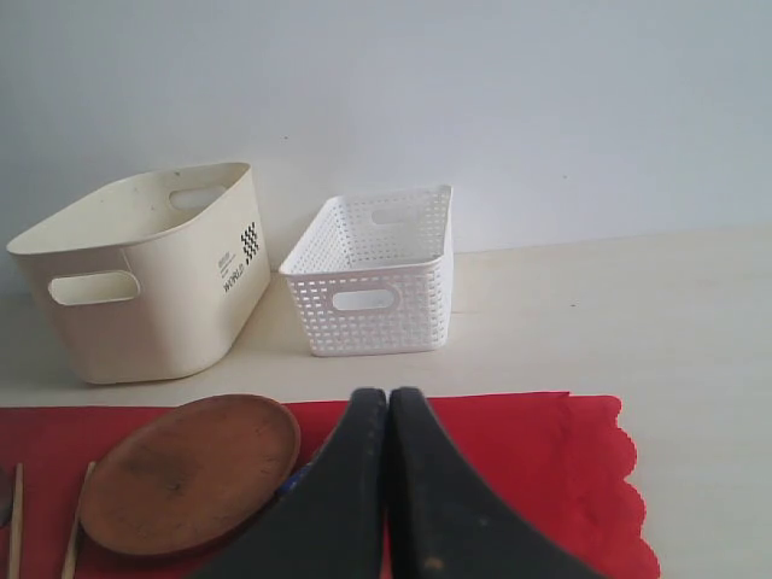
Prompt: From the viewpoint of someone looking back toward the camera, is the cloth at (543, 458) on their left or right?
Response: Left.

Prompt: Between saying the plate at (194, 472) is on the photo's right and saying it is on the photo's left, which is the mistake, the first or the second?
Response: The first.

